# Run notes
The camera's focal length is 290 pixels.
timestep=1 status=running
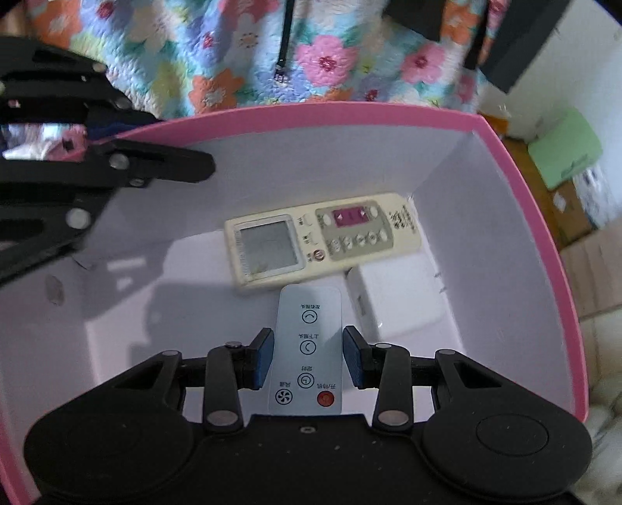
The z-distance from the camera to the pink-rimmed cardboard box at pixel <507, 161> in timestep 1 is 13.9 centimetres.
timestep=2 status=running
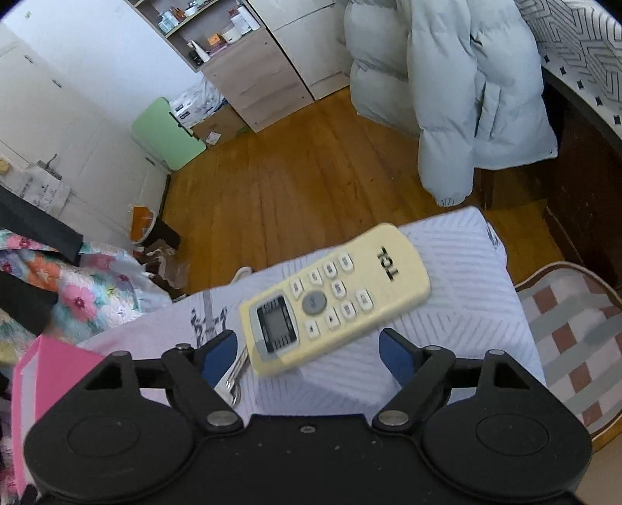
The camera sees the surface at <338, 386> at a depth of 15.6 centimetres.
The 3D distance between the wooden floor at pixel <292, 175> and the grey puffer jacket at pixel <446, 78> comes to 107.3 centimetres.
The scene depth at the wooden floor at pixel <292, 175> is 136.0 centimetres.
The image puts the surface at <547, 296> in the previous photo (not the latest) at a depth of 12.7 centimetres.
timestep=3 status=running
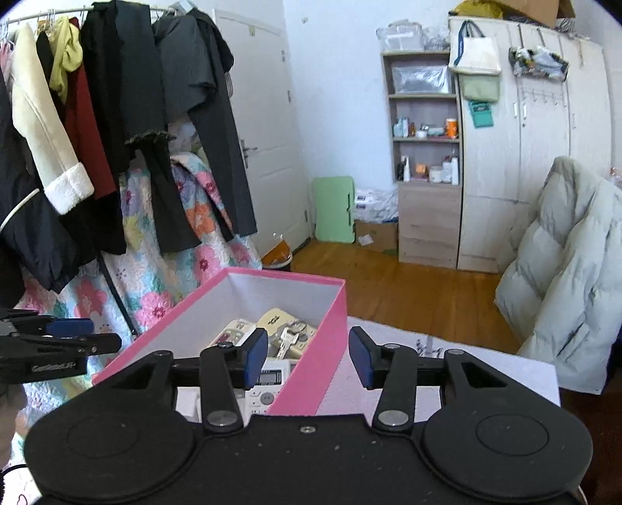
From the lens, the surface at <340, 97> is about 193.4 centimetres away.
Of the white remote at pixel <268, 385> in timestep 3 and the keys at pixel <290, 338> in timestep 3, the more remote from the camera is the keys.
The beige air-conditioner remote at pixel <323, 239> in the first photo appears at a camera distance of 19.9 centimetres.
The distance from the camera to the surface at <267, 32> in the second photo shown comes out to 113.6 centimetres.
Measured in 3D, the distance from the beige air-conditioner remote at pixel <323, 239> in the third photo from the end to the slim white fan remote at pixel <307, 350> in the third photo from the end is 8.7 centimetres.
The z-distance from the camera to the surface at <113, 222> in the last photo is 63.3 centimetres.
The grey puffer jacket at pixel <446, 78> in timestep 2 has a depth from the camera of 34.3 centimetres.
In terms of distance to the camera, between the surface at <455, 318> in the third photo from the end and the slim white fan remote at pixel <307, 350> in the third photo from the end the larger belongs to the surface at <455, 318> in the third photo from the end.
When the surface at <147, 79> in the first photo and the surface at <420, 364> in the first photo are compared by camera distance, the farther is the surface at <147, 79> in the first photo.
